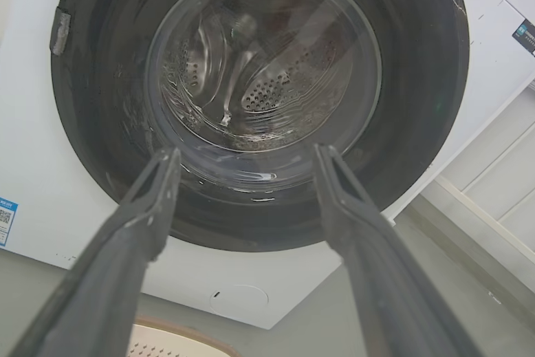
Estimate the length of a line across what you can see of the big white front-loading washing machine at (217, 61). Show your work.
True size: about 61.9 cm
Endpoints: (11, 8), (479, 129)
Size in pixels = sqrt((479 - 11)^2 + (129 - 8)^2) = 483 px
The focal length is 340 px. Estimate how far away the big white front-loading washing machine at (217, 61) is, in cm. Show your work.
Depth = focal length * true size / size in pixels = 340 * 61.9 / 483 = 43.6 cm
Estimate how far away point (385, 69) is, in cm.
41.6
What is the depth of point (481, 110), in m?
0.47
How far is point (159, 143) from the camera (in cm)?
46.6
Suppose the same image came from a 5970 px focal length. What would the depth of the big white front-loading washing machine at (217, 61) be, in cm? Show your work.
Depth = focal length * true size / size in pixels = 5970 * 61.9 / 483 = 765.1 cm
